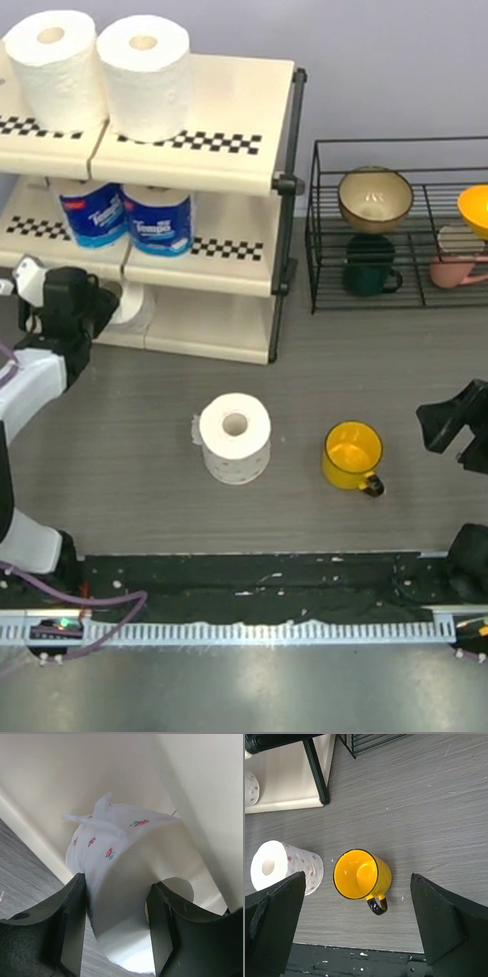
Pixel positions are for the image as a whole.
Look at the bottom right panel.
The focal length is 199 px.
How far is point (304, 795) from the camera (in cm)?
51.9
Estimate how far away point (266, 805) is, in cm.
58.1
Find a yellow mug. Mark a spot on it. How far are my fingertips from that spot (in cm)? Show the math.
Where the fingertips would meet: at (356, 879), depth ≈ 14.9 cm
Yellow mug: at (360, 874), depth ≈ 41.5 cm
Ahead = object depth − fingertip depth = 41.5 − 14.9 = 26.6 cm
Right of the fingertips ≈ 0.4 cm
Down from the fingertips ≈ 2.3 cm
Straight-line distance = √(ahead² + right² + down²) = √(26.6² + 0.4² + 2.3²) = 26.7 cm
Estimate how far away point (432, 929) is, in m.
0.104
